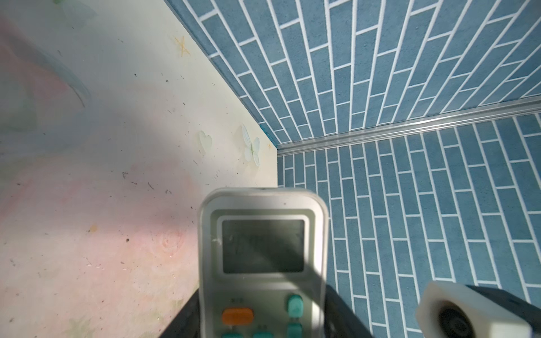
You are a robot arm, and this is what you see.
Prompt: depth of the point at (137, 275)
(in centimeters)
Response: Around 20.3cm.

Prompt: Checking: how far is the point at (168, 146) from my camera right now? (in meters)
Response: 0.254m or so.

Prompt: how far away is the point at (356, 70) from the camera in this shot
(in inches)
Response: Roughly 16.1in from the viewpoint.

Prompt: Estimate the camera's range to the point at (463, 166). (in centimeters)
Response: 52.7cm, roughly.

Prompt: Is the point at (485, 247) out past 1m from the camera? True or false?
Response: false

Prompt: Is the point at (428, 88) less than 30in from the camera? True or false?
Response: true

